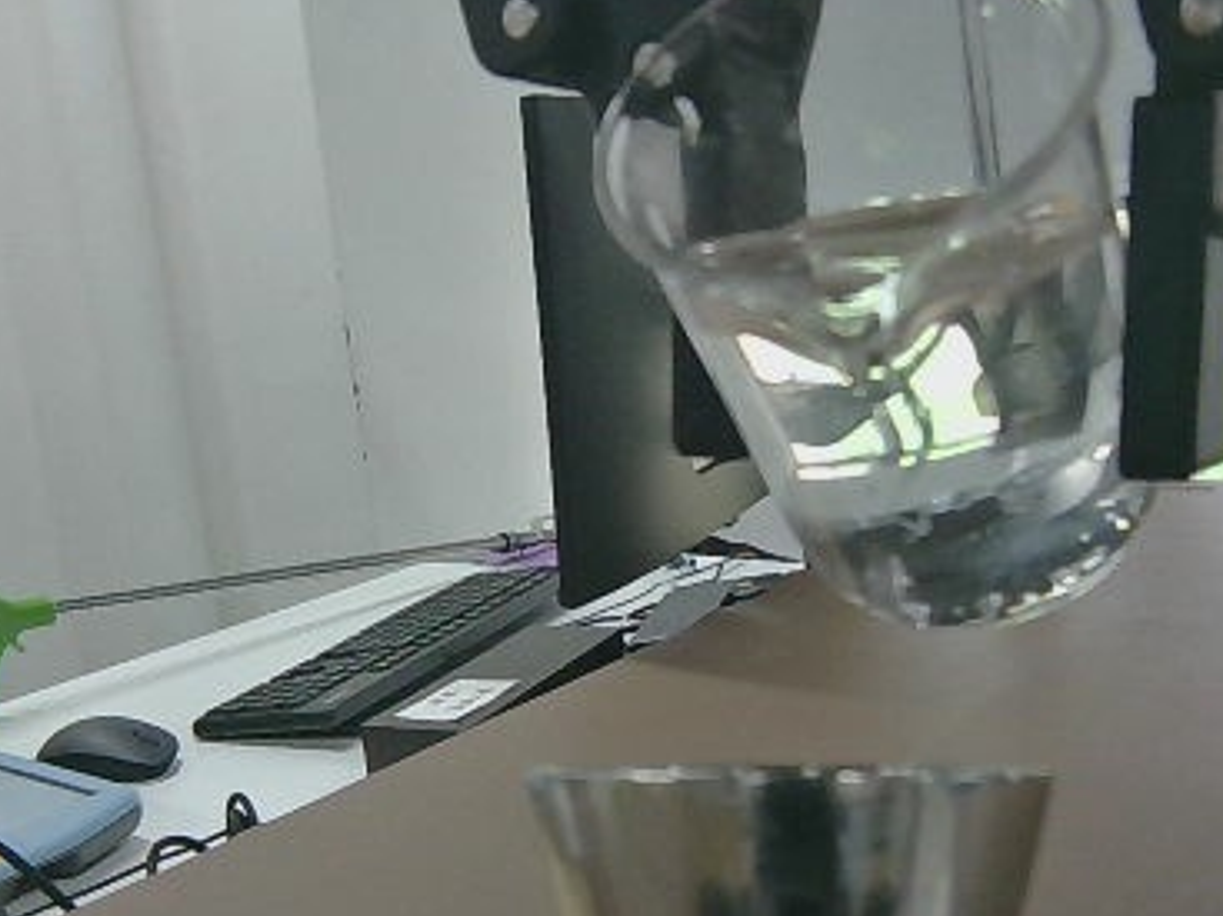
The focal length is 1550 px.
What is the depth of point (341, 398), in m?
2.481
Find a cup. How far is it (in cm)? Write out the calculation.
Location: (854, 174)
Edge pixels: (671, 300), (1122, 259)
Size in the image = √((1122 − 671)² + (300 − 259)²) = 453 px
Actual size ≈ 6.4 cm
Distance from the camera = focal length × actual size ÷ size in the image = 1550 × 6.4 ÷ 453 = 21.9 cm
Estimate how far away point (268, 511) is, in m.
2.609
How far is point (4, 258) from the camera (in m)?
2.716
